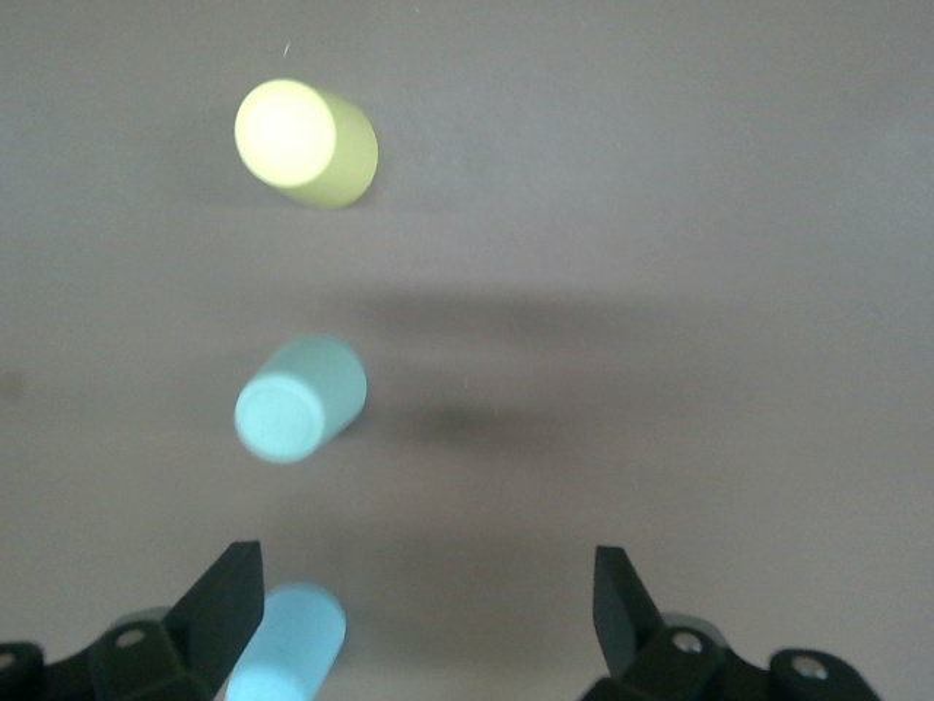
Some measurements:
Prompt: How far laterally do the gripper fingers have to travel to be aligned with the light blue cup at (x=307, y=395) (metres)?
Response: Left by 0.085 metres.

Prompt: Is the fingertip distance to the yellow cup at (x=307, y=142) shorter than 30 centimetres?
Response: Yes.

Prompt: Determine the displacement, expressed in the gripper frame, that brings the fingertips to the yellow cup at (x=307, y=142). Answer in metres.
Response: Left by 0.077 metres, then up by 0.157 metres, then forward by 0.164 metres.

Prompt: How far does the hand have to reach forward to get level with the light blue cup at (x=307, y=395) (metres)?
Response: 0.176 metres.

